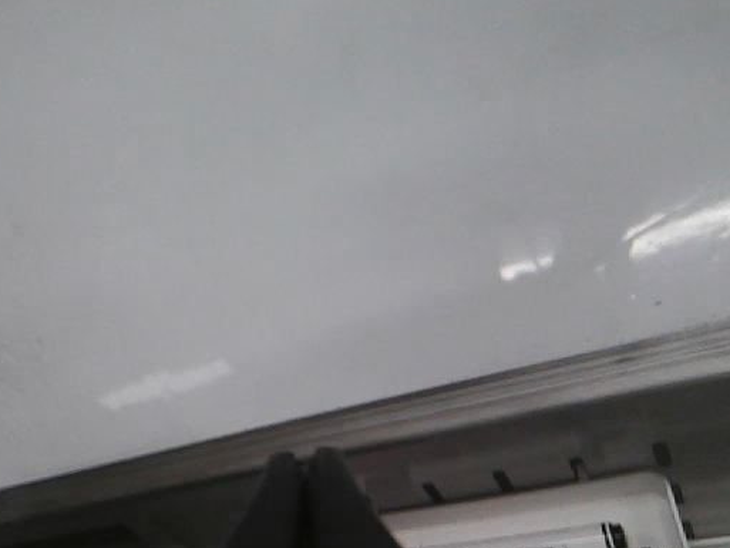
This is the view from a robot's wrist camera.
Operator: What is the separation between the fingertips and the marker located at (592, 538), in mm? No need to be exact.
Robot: 296
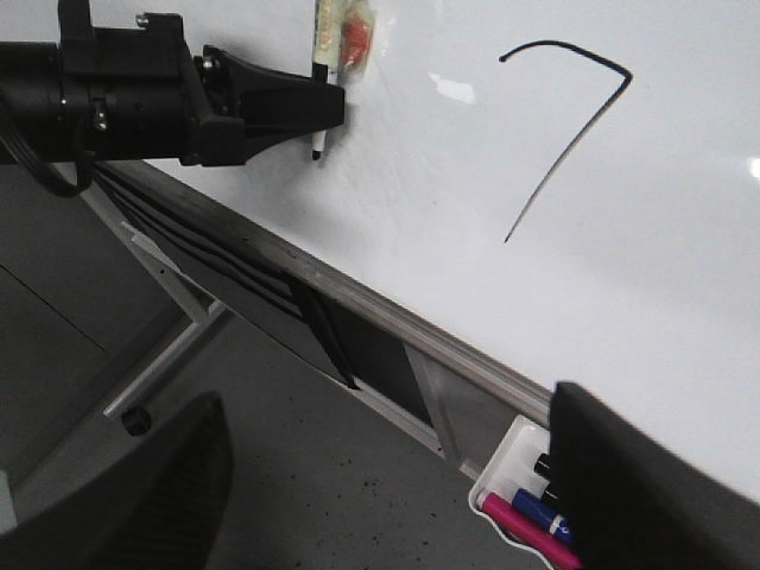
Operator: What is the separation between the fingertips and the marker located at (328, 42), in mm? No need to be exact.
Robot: 258
